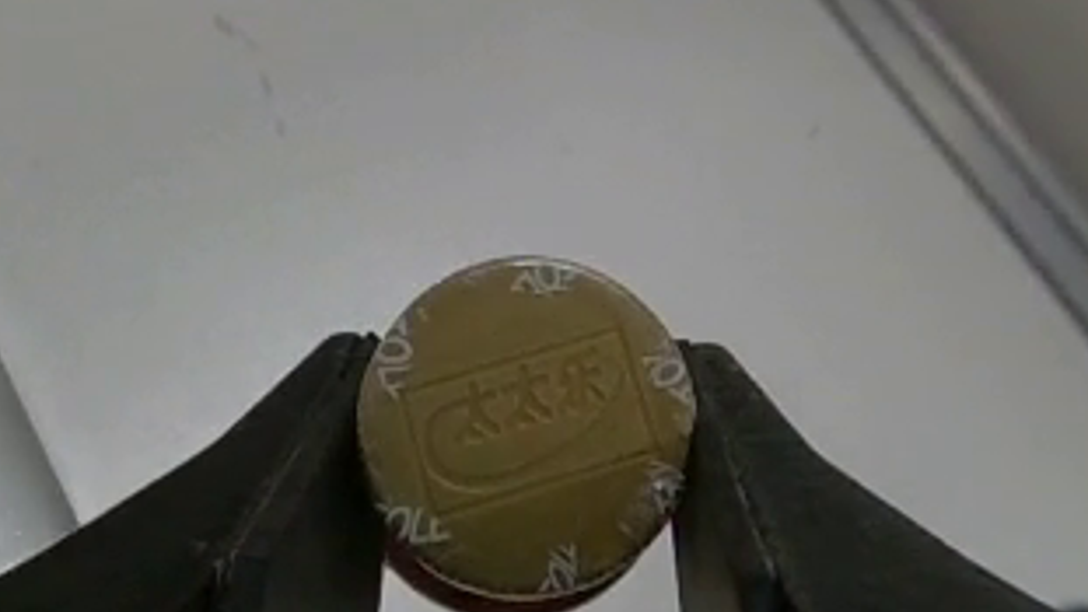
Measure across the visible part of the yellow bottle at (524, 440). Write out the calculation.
True span ≈ 2.7 cm
Opposite edges: (358, 440), (690, 440)
Apparent span = 690 - 358 = 332 px
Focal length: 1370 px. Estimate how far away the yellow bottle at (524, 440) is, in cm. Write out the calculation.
Depth = focal length · true span / apparent span = 1370 · 2.7 / 332 = 11.1 cm
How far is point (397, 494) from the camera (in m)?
0.11
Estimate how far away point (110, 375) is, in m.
0.48
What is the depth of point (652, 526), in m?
0.11
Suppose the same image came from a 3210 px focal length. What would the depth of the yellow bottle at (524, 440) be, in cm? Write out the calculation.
Depth = focal length · true span / apparent span = 3210 · 2.7 / 332 = 26.1 cm
